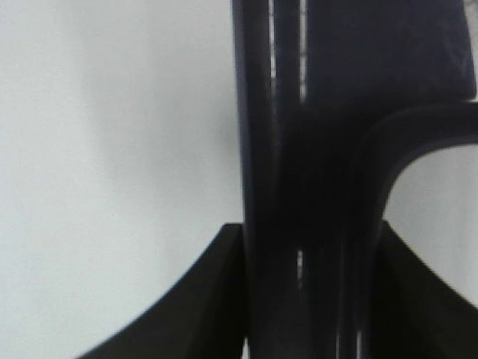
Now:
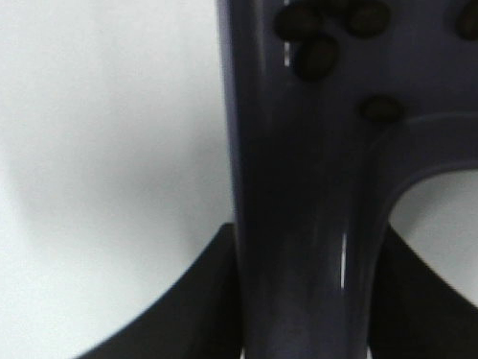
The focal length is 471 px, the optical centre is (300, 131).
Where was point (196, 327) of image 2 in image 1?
on the gripper
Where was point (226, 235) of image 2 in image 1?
on the gripper
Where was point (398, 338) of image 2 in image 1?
on the gripper
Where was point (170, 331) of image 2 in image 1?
on the gripper
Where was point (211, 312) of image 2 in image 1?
on the gripper
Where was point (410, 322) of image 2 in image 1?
on the gripper
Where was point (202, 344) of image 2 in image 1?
on the gripper
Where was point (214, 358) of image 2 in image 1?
on the gripper
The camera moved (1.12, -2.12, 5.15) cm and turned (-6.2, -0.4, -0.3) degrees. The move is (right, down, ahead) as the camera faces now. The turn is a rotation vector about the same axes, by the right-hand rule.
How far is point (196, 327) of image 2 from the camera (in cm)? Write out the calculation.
Same point in image 1: it moves with the camera, so can't triangulate
Depth by eye ≈ 7.4 cm
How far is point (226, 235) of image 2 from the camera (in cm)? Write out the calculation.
Same point in image 1: it moves with the camera, so can't triangulate
Depth by eye ≈ 10.7 cm
